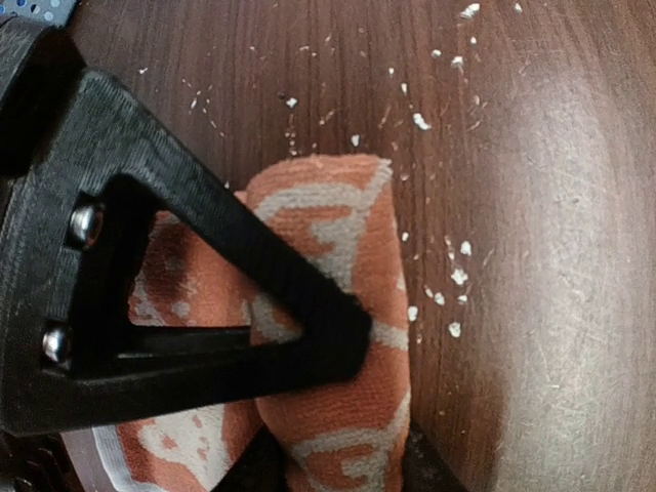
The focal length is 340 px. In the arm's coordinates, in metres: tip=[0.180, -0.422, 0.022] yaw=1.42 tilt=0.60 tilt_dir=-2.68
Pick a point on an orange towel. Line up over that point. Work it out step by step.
Orange towel: at (342, 433)
Where the gripper would land: (340, 435)
Error right in the picture ≈ 0.010 m
Error up in the picture ≈ 0.014 m
Picture right, in the arm's axes = (cos(yaw), sin(yaw)) = (cos(1.42), sin(1.42)) = (0.150, 0.989)
Picture up, in the arm's axes = (-sin(yaw), cos(yaw)) = (-0.989, 0.150)
Move = error right × picture right + error up × picture up = 0.010 × (0.150, 0.989) + 0.014 × (-0.989, 0.150) = (-0.012, 0.012) m
New position = tip + move = (0.180, -0.422) + (-0.012, 0.012) = (0.168, -0.410) m
Distance to move = √((-0.012)² + 0.012²) = 0.017 m
Lined up before moving (within 0.02 m)? 0.017 < 0.02, so yes
